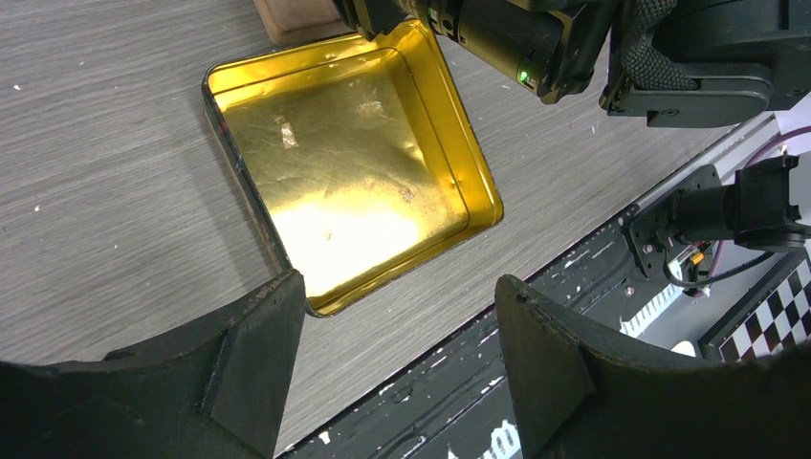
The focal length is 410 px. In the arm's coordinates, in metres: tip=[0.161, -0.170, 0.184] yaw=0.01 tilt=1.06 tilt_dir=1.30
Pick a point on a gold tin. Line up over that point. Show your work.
Gold tin: pixel (339, 119)
Spot straight below the gripper: (299, 281)
Offset right in the image ≈ 0.025 m
Offset up in the image ≈ 0.128 m
Image right, in the arm's axes = (cos(yaw), sin(yaw)) = (cos(0.01), sin(0.01)) = (1.000, 0.010)
Image up, in the arm's axes = (-sin(yaw), cos(yaw)) = (-0.010, 1.000)
Move = offset right * image right + offset up * image up = 0.025 * (1.000, 0.010) + 0.128 * (-0.010, 1.000) = (0.024, 0.128) m
Target = tip + move = (0.161, -0.170) + (0.024, 0.128) = (0.185, -0.042) m
Distance to move = sqrt(0.024^2 + 0.128^2) = 0.130 m
Lined up before moving (within 0.02 m)? 0.130 >= 0.02, so no
